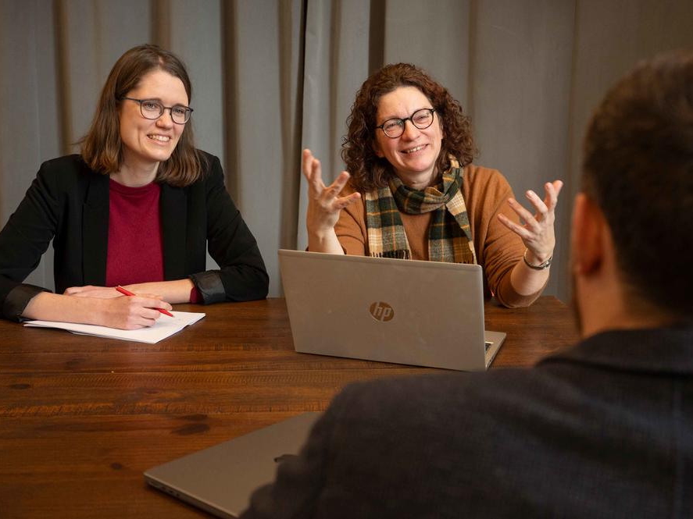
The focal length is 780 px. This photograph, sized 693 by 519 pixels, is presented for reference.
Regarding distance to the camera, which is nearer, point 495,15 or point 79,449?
point 79,449

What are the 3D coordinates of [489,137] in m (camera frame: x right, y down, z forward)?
(0.60, -0.51, 3.26)

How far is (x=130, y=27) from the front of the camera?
3204 millimetres

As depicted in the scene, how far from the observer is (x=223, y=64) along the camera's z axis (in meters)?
3.28

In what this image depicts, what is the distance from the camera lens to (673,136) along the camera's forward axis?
0.52m

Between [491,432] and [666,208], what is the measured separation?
201 mm

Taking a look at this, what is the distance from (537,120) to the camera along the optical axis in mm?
3240

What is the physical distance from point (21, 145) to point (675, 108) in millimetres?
3129

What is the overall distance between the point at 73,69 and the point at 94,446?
8.03 feet

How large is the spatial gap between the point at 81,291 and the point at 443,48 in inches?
75.1

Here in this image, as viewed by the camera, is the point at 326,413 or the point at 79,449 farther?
the point at 79,449

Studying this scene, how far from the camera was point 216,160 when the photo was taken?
2.45 metres

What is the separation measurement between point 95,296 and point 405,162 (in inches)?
35.8

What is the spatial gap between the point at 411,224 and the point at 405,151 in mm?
215

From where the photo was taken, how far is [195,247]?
7.72 ft

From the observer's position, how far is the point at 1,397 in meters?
1.27

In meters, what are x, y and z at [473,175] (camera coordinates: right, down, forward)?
(0.38, -0.25, 2.29)

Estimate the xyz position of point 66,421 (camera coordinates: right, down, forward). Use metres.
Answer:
(-0.42, 0.24, 1.17)

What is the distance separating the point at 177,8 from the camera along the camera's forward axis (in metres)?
3.15

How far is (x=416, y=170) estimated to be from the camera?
220 centimetres

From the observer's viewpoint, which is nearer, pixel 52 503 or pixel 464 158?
pixel 52 503

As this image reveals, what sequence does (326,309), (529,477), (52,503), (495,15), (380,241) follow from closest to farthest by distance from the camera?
(529,477)
(52,503)
(326,309)
(380,241)
(495,15)

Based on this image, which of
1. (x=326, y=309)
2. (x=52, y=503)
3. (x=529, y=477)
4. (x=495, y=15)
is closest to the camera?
(x=529, y=477)
